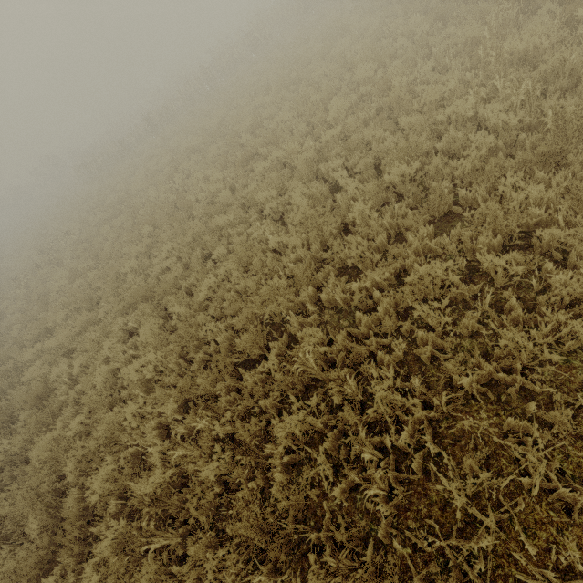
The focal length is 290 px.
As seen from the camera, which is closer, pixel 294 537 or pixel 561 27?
pixel 294 537

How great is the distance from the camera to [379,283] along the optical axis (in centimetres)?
464

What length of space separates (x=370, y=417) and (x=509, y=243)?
3.15 m

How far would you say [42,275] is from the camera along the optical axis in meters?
14.1

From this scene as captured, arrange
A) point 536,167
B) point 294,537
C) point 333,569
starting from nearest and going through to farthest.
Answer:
point 333,569
point 294,537
point 536,167

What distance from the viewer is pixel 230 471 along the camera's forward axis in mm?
4063

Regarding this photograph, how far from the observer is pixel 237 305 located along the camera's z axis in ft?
19.2

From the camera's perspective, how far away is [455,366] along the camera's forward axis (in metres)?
3.45

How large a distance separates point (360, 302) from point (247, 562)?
362 centimetres

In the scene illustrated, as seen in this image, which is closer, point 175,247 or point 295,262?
point 295,262

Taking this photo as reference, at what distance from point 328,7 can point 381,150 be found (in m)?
19.2

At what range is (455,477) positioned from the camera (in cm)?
297

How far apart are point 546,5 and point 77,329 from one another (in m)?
14.0

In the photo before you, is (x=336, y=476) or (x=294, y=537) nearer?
(x=294, y=537)

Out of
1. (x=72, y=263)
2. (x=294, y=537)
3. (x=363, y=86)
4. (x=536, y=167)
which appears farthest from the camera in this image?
(x=72, y=263)

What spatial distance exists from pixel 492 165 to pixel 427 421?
3899mm

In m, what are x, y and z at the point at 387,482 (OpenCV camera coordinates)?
(1.00, 1.99, 3.04)

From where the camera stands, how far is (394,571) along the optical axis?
2.70 m

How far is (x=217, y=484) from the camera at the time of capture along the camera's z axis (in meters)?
4.04

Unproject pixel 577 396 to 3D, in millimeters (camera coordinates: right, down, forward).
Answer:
(2833, 1038, 2879)

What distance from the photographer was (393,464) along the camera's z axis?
3.24 metres

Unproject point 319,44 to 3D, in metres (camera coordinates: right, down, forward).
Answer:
(1.48, -12.92, 15.29)
